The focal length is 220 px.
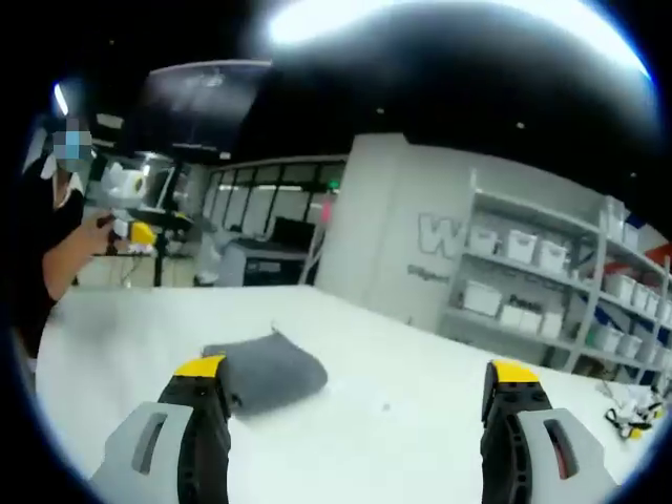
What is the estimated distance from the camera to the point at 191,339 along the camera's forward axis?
370 mm

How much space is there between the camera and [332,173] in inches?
146.42

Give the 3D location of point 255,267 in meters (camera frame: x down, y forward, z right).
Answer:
(0.059, 2.212, -1.009)

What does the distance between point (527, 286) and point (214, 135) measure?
2841mm

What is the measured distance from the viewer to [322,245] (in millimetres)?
2867

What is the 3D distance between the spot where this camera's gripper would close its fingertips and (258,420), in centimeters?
26.1

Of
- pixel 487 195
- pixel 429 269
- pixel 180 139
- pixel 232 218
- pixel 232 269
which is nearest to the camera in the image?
pixel 180 139

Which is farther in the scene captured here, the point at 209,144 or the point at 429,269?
the point at 429,269

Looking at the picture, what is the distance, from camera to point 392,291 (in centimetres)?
265.2

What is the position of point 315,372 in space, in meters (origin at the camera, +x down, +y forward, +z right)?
(0.197, 0.359, -0.063)

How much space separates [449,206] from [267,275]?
2.26 meters

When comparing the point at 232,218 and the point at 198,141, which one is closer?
the point at 198,141

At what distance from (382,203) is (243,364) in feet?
8.25

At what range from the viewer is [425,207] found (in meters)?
2.52

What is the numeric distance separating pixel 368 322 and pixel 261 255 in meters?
1.75

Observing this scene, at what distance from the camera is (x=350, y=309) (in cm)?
97.7

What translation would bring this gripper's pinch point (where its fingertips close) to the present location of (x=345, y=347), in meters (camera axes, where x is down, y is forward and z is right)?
(0.184, 0.465, -0.025)

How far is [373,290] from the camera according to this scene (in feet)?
9.03

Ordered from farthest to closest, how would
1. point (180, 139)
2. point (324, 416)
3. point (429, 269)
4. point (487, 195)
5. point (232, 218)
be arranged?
point (232, 218) → point (429, 269) → point (487, 195) → point (180, 139) → point (324, 416)

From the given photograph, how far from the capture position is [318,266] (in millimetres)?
2951

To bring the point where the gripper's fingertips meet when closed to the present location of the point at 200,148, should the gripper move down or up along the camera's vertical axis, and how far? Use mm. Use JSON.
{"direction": "up", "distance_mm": 378}

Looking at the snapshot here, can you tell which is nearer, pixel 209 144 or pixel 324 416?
pixel 324 416

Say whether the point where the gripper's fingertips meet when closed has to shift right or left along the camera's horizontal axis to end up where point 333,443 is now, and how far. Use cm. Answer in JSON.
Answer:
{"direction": "left", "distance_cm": 3.7}

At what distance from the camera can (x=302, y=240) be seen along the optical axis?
3.38 m

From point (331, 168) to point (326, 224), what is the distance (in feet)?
4.83

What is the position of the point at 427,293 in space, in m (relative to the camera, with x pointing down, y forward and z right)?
(0.369, 2.461, 0.893)

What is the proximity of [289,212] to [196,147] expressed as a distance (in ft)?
12.29
